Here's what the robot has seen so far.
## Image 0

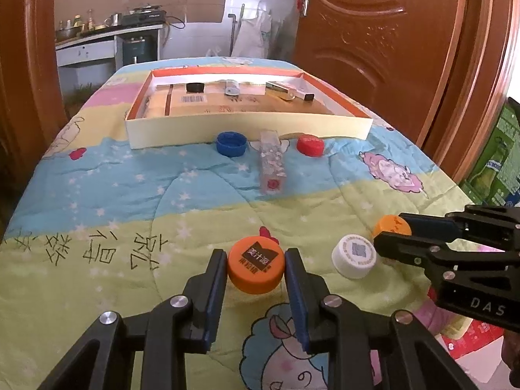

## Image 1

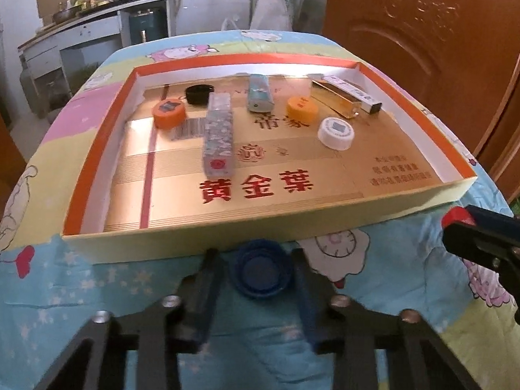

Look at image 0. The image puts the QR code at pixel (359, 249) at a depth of 14.5 cm.
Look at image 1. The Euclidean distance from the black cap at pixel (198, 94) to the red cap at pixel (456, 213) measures 23.1 cm.
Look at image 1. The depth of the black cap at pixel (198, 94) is 21.1 cm.
